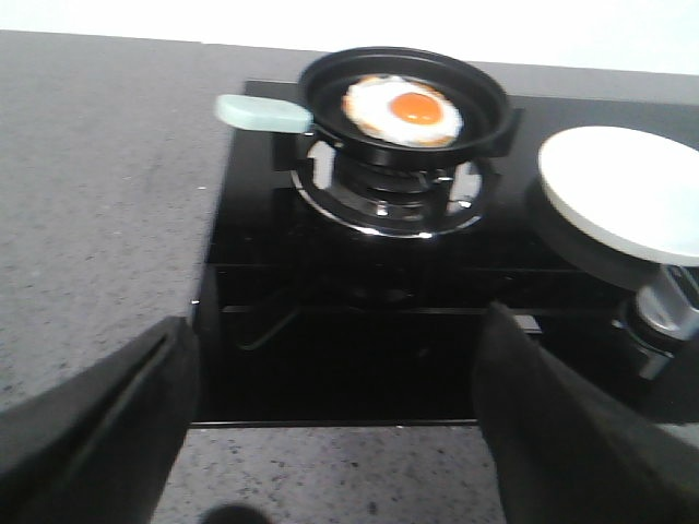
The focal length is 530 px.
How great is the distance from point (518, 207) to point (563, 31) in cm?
34.5

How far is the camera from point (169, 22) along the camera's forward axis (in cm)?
64.8

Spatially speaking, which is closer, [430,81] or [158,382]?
[158,382]

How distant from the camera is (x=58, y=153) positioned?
0.47 meters

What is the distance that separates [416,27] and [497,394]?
63.4cm

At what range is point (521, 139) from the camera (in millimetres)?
549

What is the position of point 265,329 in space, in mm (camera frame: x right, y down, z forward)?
(-54, 58, 340)

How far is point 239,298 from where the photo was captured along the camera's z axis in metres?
0.36

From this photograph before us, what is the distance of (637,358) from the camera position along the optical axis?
0.35m

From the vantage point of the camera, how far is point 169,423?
96 millimetres

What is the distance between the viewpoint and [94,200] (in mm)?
424

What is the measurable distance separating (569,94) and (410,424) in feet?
1.62

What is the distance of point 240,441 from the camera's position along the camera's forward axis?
0.29 meters

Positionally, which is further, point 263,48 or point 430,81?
point 263,48

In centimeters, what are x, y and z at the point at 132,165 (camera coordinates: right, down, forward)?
(-18.8, -6.2, 46.4)

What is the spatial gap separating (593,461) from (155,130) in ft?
1.65

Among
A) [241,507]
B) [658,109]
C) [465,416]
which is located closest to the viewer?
[241,507]

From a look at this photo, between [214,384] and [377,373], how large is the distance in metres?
0.10

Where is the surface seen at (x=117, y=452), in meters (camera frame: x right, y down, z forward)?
(-0.034, 0.031, 0.079)

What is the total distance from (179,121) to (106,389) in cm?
48.5

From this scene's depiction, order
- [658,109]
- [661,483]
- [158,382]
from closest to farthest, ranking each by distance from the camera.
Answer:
1. [661,483]
2. [158,382]
3. [658,109]

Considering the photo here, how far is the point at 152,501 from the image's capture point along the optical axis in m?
0.09

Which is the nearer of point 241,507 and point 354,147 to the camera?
point 241,507
